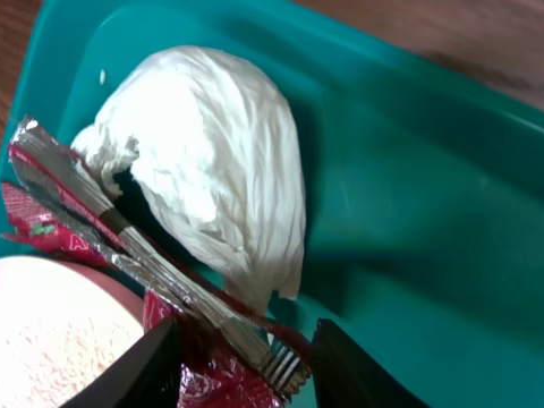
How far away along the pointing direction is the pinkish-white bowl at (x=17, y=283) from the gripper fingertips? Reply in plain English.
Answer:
The along-axis distance from the fingertips to the pinkish-white bowl at (x=17, y=283) works out to 6.9 centimeters.
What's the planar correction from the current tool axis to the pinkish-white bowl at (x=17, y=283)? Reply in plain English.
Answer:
The alignment correction needed for the pinkish-white bowl at (x=17, y=283) in the gripper's own frame is 10.9 centimeters to the left and 3.6 centimeters down.
